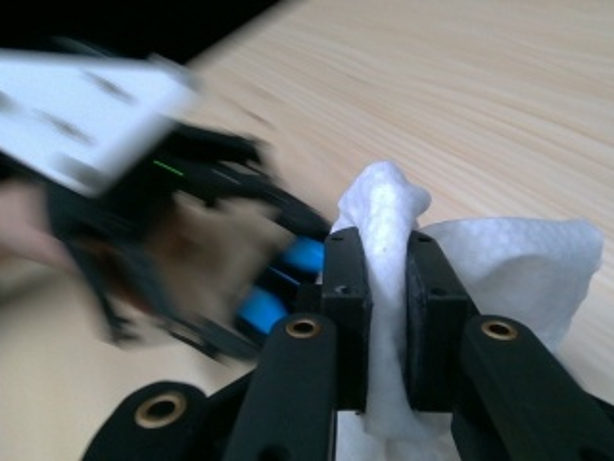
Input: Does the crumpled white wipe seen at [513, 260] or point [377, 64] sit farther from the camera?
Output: Point [377, 64]
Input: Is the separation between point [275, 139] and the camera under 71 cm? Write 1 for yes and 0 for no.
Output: 1
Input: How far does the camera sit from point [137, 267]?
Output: 18.9 cm
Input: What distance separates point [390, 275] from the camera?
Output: 8.6 cm
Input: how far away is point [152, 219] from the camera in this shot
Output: 20.5 cm
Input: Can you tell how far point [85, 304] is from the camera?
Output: 29.7 cm
